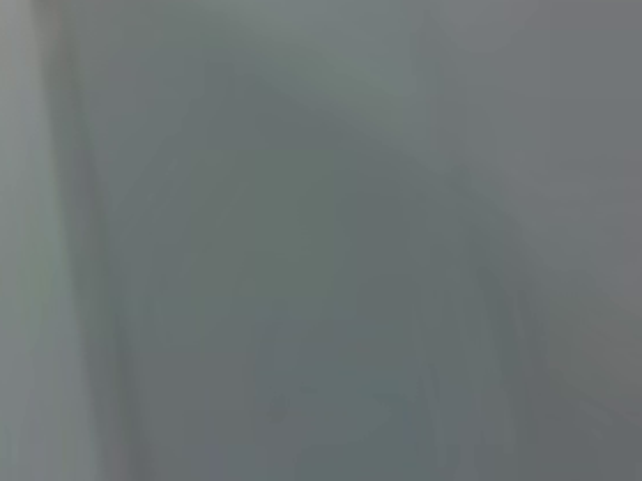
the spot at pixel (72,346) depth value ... 0.71 m
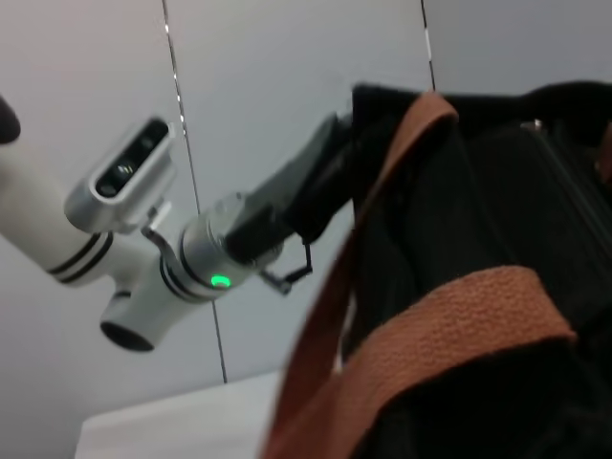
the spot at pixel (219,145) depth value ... 0.79 m
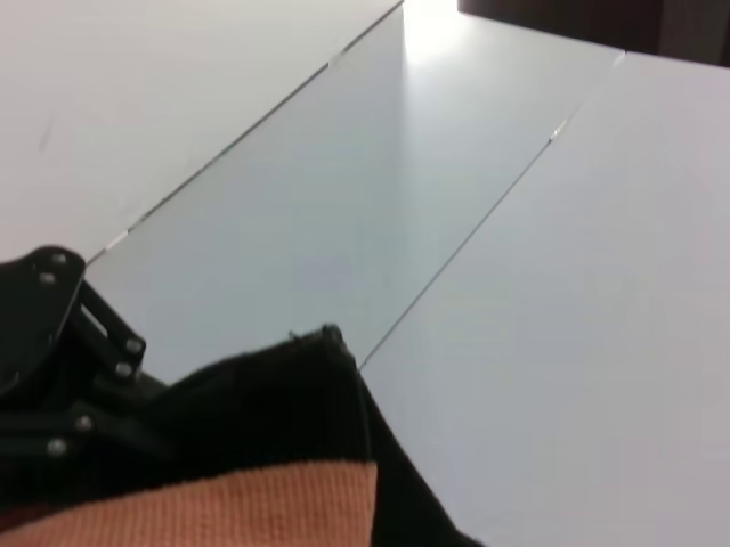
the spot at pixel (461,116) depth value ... 0.90 m
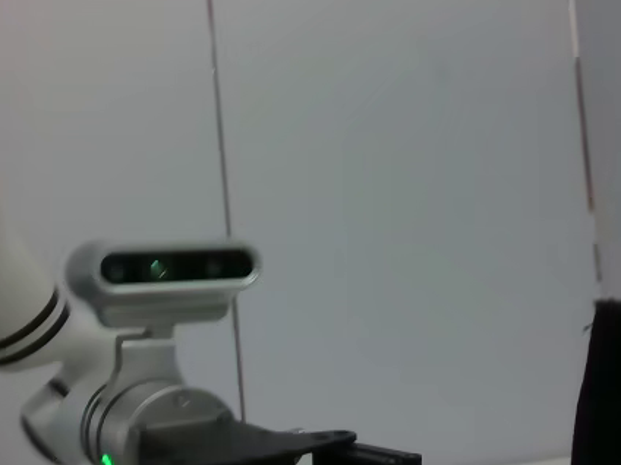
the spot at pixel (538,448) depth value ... 0.91 m
